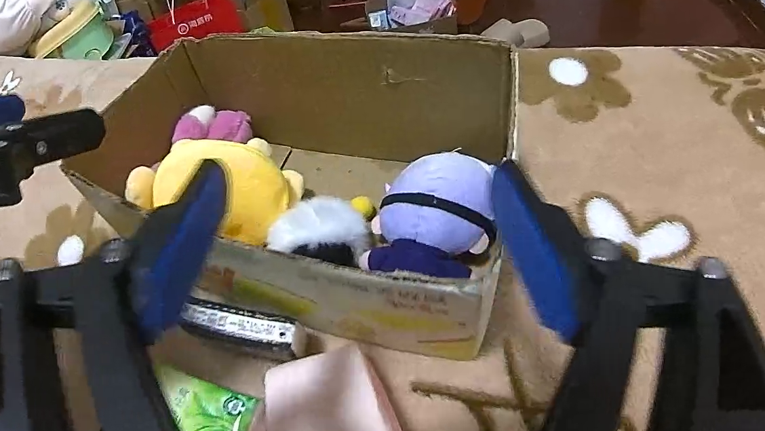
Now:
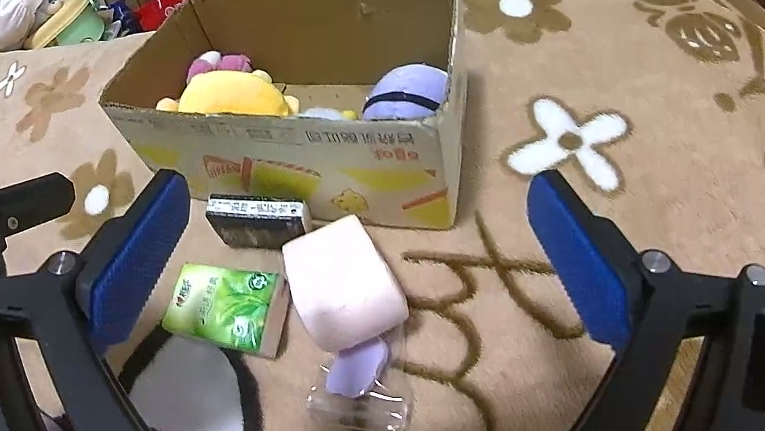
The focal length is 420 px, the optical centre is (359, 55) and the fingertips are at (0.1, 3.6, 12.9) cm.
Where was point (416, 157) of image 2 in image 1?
[445, 312]
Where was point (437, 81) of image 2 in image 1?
[476, 183]
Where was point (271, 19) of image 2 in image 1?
[278, 74]
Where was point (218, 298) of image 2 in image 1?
[187, 415]
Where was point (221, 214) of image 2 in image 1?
[194, 325]
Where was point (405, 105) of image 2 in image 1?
[434, 213]
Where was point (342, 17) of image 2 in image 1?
[362, 83]
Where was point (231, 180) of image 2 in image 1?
[210, 281]
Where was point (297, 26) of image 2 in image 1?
[308, 87]
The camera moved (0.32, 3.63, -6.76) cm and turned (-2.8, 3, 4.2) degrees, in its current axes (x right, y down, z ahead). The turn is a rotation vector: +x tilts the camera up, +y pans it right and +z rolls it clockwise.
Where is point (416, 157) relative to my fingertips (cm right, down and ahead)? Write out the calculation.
Same point in image 1: (445, 312)
Lens distortion: too large to triangulate
Depth by eye ≈ 20.7 cm
Right of the camera ≈ 2.9 cm
Down from the camera ≈ 5.2 cm
Offset = (right, down, depth) - fingertips = (2.9, 5.2, 20.7) - (0.1, 3.6, 12.9) = (2.8, 1.6, 7.8) cm
Between the fingers? no
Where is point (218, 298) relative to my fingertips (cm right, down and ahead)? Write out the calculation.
Same point in image 1: (187, 415)
Lens distortion: too large to triangulate
Depth by eye ≈ 21.2 cm
Right of the camera ≈ -8.5 cm
Down from the camera ≈ 14.7 cm
Offset = (right, down, depth) - fingertips = (-8.5, 14.7, 21.2) - (0.1, 3.6, 12.9) = (-8.6, 11.1, 8.3) cm
Between the fingers? no
